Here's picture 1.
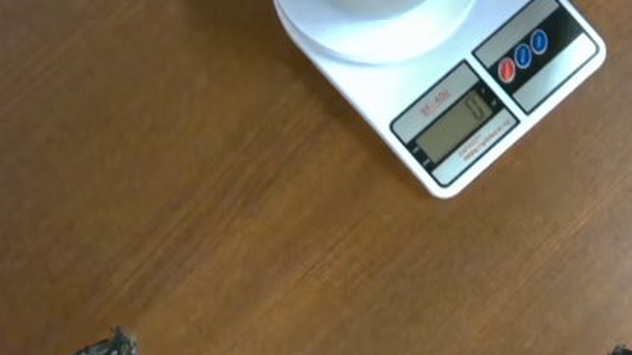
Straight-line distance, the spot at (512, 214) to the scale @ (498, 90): 0.082 m.
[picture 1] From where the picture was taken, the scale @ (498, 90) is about 0.314 m away.
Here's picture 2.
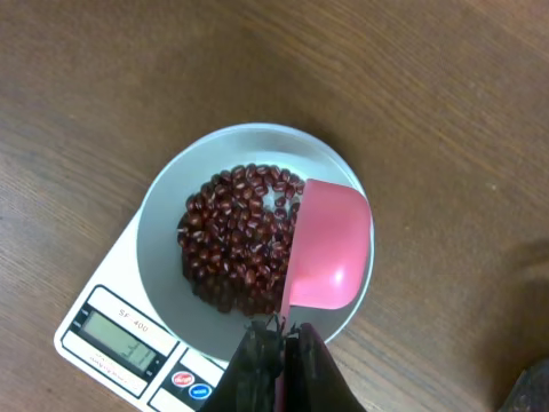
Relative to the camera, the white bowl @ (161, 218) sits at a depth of 0.203 m.
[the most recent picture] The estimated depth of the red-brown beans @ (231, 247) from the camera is 0.222 m.
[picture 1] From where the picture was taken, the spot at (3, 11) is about 0.413 m away.
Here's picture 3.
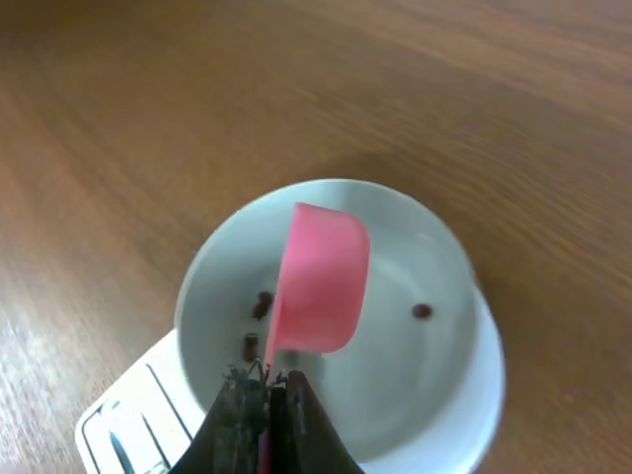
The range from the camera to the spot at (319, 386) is 0.195 m.
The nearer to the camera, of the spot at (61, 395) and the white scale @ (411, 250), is the white scale @ (411, 250).
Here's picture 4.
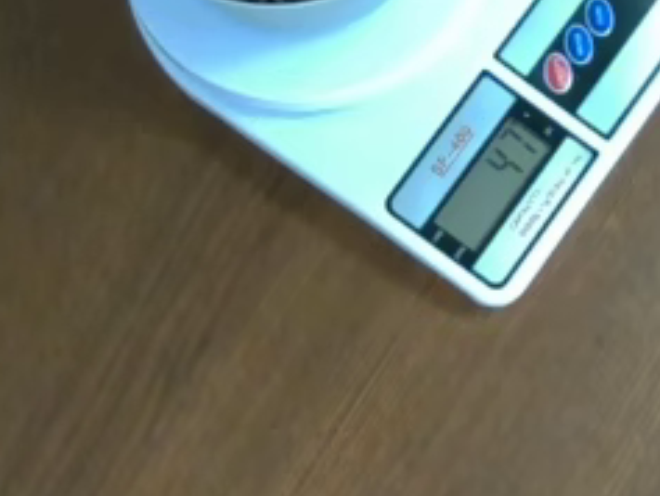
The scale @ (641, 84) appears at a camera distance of 0.350 m.
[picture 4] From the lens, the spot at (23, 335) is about 0.378 m away.
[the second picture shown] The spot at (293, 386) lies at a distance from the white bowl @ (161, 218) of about 0.154 m.
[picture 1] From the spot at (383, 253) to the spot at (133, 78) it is 0.223 m.
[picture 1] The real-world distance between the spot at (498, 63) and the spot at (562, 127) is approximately 0.063 m.
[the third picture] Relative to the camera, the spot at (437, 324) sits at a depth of 0.197 m.
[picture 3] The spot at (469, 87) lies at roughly 0.330 m from the camera.
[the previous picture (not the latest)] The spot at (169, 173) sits 0.352 m from the camera.
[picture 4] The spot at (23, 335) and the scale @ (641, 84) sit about 0.267 m from each other.
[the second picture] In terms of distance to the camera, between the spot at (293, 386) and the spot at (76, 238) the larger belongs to the spot at (76, 238).
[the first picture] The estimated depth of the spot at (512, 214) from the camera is 0.316 m.
